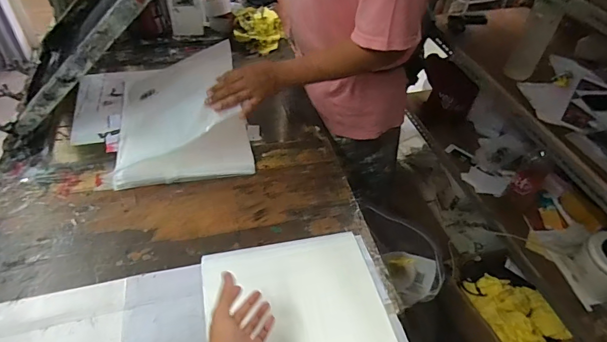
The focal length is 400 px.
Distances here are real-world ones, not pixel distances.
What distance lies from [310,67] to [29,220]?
0.624 metres

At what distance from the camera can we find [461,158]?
152.0 cm

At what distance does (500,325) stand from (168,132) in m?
1.227

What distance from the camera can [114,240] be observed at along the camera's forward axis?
753 mm

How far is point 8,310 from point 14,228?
0.171 metres

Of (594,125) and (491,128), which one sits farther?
(491,128)

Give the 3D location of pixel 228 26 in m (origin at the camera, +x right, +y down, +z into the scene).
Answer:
(-0.236, -0.452, 1.266)

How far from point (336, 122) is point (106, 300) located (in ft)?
2.144

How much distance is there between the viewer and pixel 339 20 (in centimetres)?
83.7

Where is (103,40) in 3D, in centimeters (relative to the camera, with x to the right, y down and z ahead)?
(-38.8, -25.3, 78.3)

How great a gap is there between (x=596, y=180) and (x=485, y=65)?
55.2 centimetres

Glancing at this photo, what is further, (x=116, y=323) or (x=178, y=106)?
(x=178, y=106)

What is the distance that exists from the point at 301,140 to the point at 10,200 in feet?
2.052

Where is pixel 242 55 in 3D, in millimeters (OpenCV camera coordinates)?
(-183, -347, 1215)

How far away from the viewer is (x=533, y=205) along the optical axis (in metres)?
1.326

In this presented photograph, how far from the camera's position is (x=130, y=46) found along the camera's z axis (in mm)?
1199

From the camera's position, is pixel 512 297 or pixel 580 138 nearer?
pixel 580 138

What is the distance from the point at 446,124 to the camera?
63.61 inches

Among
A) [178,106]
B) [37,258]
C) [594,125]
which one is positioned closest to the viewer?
[37,258]

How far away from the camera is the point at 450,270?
4.672 feet

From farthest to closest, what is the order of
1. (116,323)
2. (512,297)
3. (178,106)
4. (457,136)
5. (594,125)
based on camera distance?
(457,136)
(512,297)
(594,125)
(178,106)
(116,323)

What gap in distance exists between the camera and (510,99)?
3.933 ft

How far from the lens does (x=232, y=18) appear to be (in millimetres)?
1281
